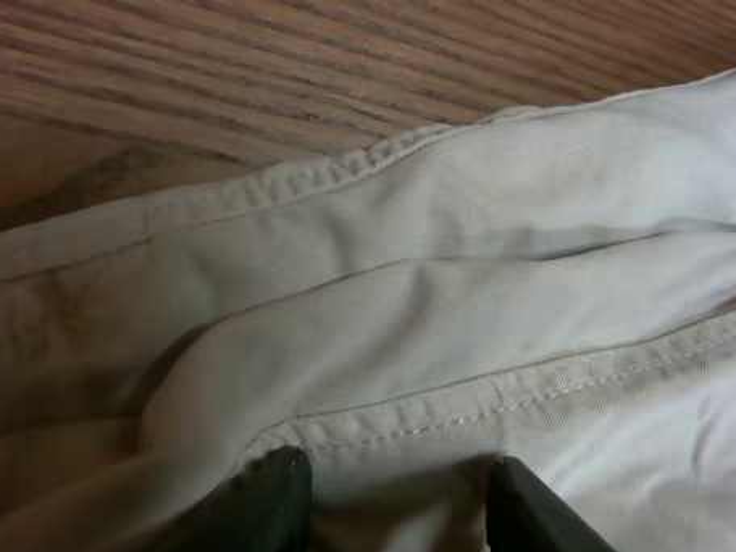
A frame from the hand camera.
Am I, at my fingertips, closer than 2.8cm to the beige cloth near (x=588, y=288)?
=> no
